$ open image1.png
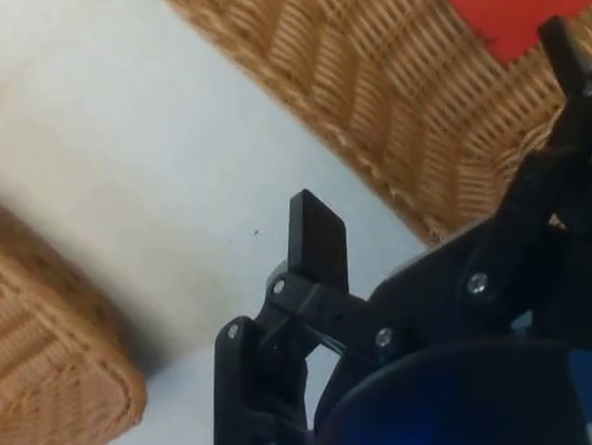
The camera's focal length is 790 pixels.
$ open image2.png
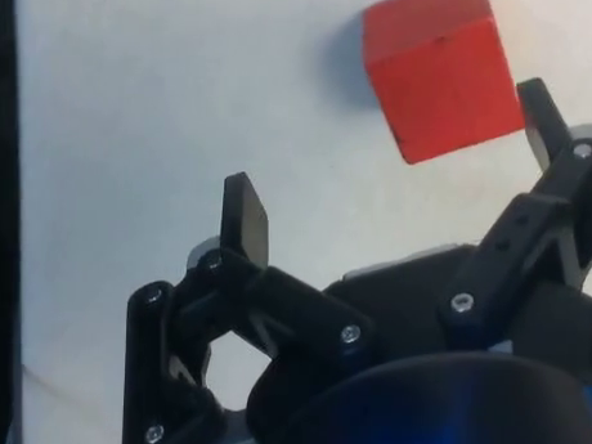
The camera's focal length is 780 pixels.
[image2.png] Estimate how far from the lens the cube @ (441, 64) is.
about 288 millimeters
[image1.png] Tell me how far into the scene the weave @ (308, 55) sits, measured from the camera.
about 366 millimeters
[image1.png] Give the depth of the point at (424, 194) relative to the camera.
about 386 millimeters
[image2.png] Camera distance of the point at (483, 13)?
about 282 millimeters
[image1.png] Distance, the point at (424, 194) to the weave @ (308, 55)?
about 87 millimeters
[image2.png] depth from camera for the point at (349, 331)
about 141 millimeters
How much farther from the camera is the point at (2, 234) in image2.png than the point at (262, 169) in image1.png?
732 millimeters
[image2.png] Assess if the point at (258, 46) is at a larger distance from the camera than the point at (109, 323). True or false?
false
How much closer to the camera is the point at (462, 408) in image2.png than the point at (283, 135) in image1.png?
324 millimeters
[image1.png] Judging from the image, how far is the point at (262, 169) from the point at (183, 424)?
about 221 millimeters
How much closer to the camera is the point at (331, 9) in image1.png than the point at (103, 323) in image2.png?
72 millimeters
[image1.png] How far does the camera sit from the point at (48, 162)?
about 462 millimeters
